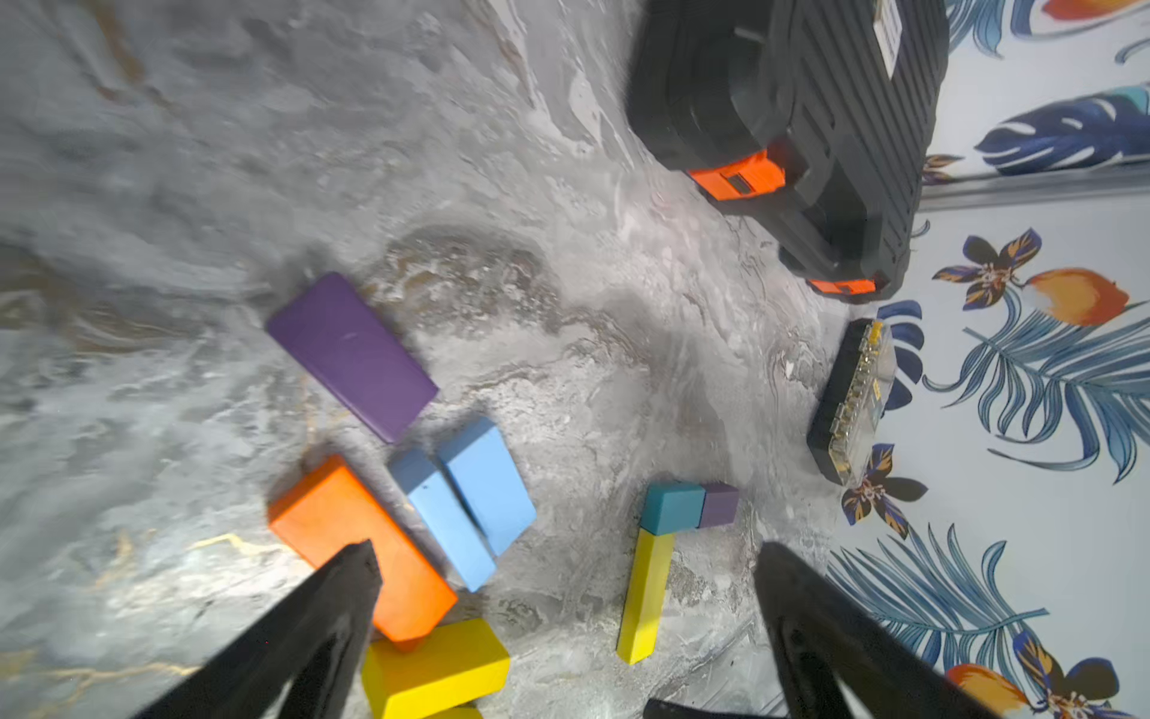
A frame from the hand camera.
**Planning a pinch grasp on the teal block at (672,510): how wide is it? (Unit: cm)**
Around 3.5 cm

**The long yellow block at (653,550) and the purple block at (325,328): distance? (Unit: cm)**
Around 25.5 cm

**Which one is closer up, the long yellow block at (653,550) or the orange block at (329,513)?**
The orange block

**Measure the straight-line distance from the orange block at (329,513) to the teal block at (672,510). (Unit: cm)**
Around 23.2 cm

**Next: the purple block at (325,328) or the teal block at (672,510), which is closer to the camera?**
The purple block

